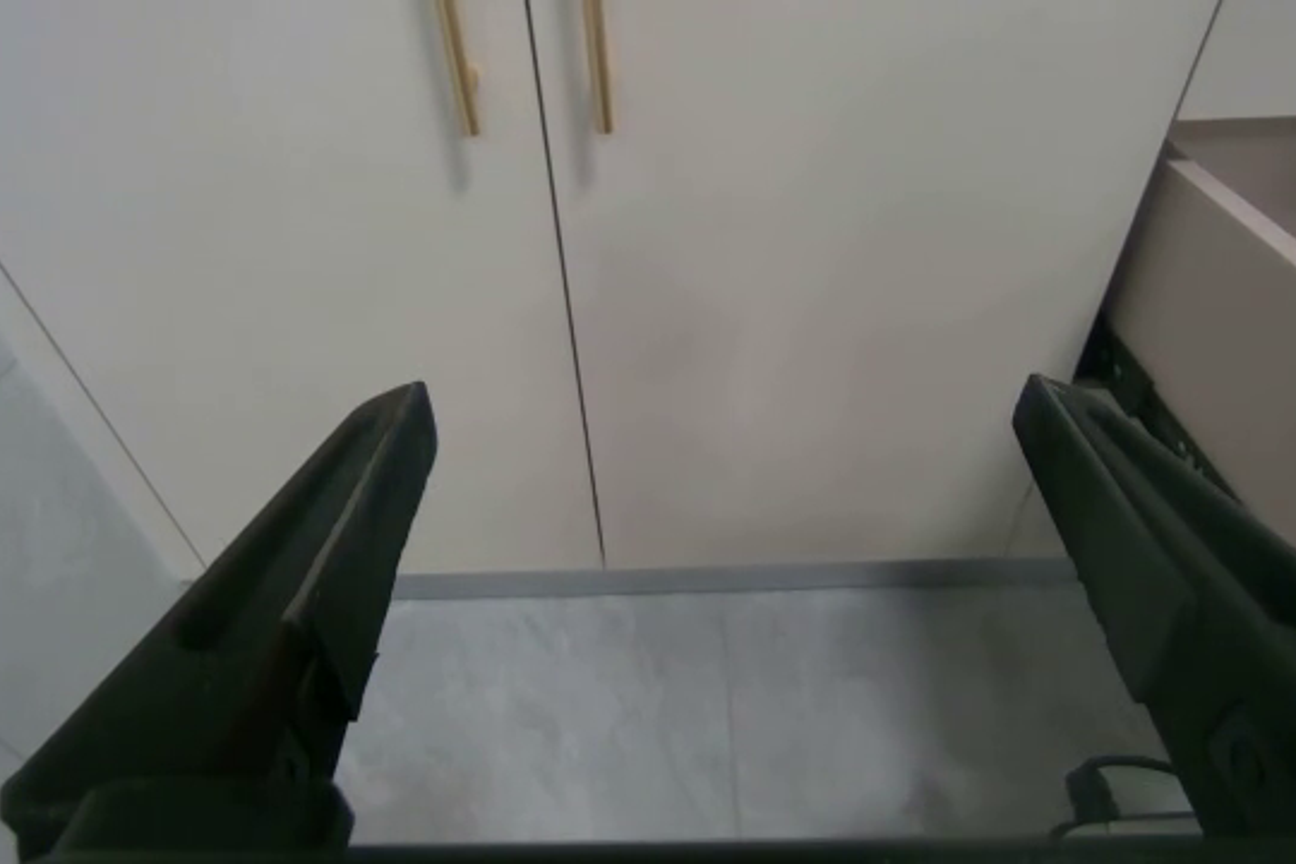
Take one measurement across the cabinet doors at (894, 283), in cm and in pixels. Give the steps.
True span ≈ 38.5 cm
Opposite edges: (574, 283), (1105, 283)
Span in pixels = 1105 - 574 = 531 px
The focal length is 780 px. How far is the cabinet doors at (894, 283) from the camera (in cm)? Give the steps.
Distance from the camera = focal length * true span / span in pixels = 780 * 38.5 / 531 = 56.6 cm
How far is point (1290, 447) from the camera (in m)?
0.454
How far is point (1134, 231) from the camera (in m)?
0.565
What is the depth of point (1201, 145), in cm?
56.0
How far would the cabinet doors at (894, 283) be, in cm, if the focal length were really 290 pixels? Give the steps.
Distance from the camera = focal length * true span / span in pixels = 290 * 38.5 / 531 = 21.0 cm
